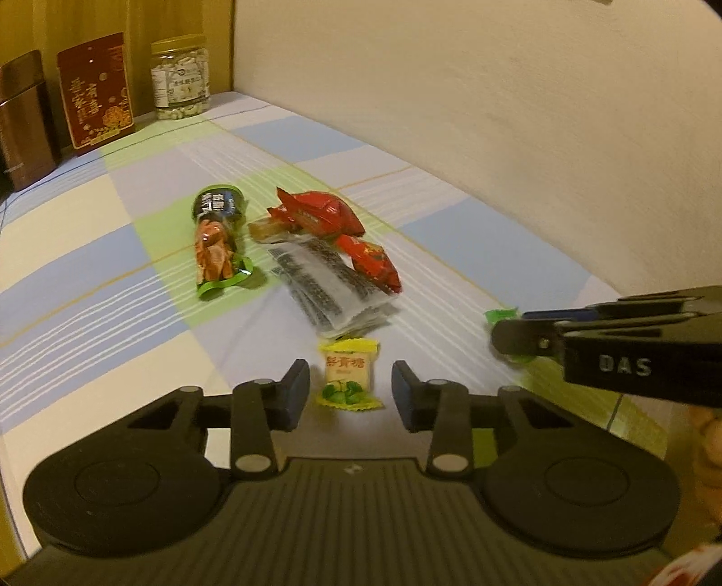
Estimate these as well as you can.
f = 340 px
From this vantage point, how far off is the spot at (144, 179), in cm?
30.6 centimetres
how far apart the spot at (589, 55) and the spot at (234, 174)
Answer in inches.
13.9 inches
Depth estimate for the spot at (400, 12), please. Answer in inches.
10.8 inches
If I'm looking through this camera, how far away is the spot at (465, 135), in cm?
30.8 centimetres
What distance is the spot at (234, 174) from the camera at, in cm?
31.7 centimetres
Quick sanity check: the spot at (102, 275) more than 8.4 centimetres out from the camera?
yes
